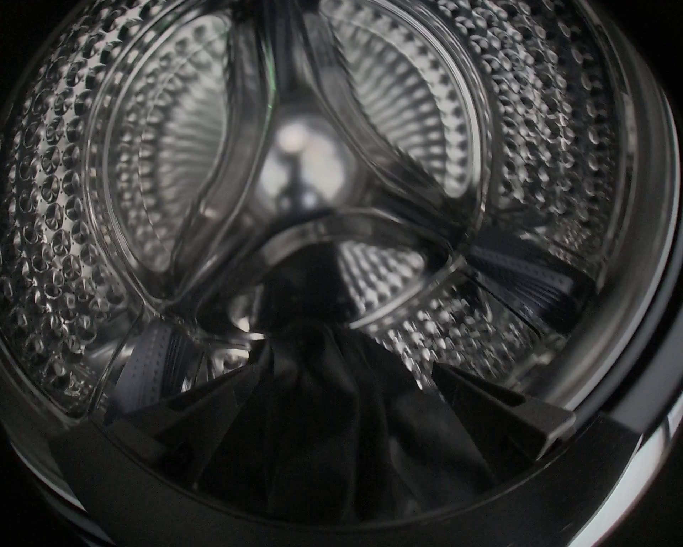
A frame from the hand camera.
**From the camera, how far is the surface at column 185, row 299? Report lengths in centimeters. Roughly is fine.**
18

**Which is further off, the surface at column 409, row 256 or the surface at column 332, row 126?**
surface at column 409, row 256

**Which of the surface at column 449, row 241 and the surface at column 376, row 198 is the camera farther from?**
surface at column 449, row 241

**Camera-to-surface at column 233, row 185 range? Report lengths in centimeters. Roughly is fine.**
14

